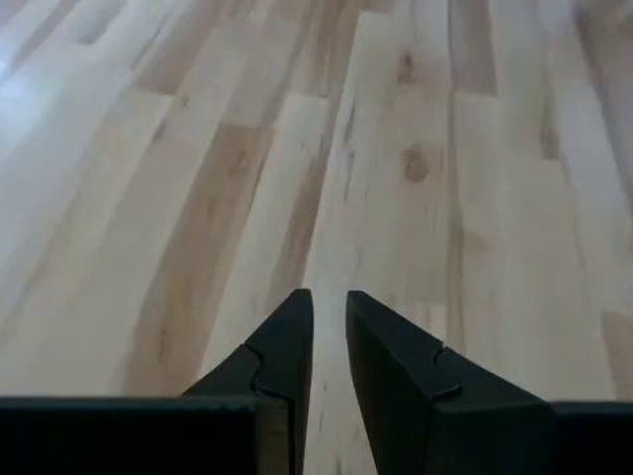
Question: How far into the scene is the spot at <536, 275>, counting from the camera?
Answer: Around 0.293 m

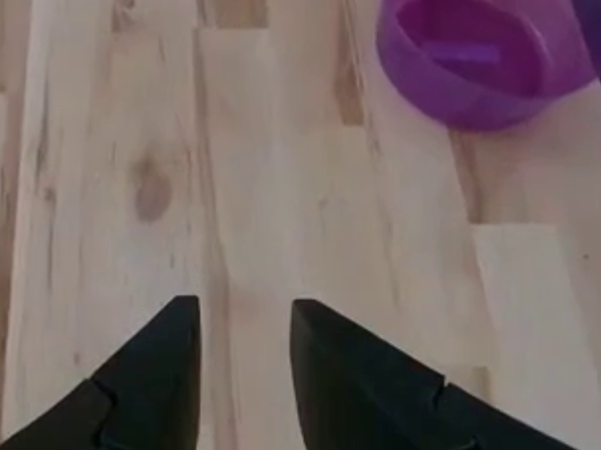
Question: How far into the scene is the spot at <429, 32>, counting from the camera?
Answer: Around 0.383 m

